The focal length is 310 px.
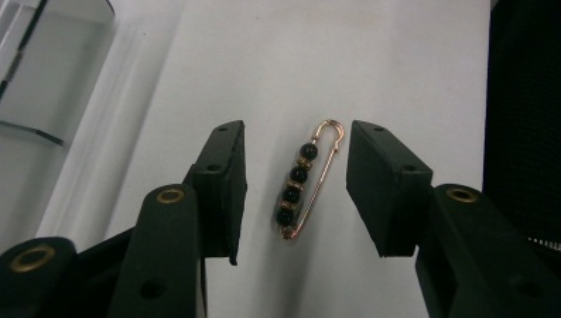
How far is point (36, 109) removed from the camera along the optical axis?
0.334 ft

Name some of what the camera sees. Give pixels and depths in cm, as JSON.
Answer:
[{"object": "white tabletop", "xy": [372, 54], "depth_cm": 15.0}, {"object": "beaded safety pin", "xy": [304, 180], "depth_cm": 12.9}]

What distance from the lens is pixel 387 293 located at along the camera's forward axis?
12.6 cm

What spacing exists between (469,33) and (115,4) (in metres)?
0.178

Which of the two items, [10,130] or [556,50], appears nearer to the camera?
[10,130]

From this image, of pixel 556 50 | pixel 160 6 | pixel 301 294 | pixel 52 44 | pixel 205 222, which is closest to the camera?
pixel 205 222

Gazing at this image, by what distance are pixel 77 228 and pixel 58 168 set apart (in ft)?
0.085

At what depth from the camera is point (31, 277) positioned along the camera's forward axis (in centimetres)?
5.2

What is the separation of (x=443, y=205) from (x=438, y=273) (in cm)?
1.5

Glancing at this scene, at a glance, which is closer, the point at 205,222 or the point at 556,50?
the point at 205,222

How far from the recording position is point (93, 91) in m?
0.136

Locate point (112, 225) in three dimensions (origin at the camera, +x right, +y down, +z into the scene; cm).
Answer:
(-6.9, 2.7, 12.4)

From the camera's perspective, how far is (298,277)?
125mm

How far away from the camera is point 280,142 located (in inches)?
5.39

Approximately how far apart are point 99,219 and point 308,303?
0.300 feet

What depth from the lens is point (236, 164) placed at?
0.088m

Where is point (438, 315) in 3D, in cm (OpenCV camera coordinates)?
(3.3, 3.3, 6.4)

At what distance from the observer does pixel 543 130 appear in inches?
6.32
